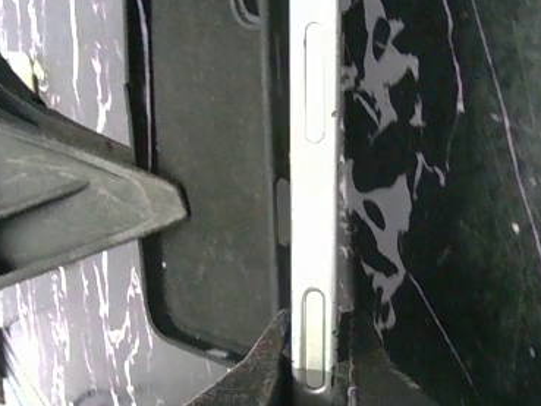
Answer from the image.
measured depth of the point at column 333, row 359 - 10.3 cm
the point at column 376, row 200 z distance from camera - 15.9 cm
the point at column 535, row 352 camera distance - 12.0 cm
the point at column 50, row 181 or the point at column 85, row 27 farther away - the point at column 85, row 27
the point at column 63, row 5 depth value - 37.9 cm
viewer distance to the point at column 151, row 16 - 26.0 cm
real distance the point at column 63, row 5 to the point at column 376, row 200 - 28.2 cm
